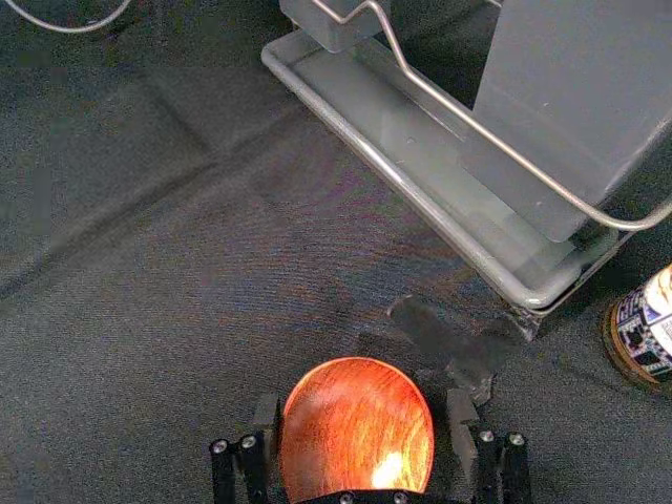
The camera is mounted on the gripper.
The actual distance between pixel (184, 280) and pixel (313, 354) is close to 82 millimeters.
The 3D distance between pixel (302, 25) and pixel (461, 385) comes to 209 millimeters.
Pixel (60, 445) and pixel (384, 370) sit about 153 millimeters from each other.
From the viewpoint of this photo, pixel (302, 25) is 234 millimeters away.
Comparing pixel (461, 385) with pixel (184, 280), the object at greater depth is pixel (184, 280).
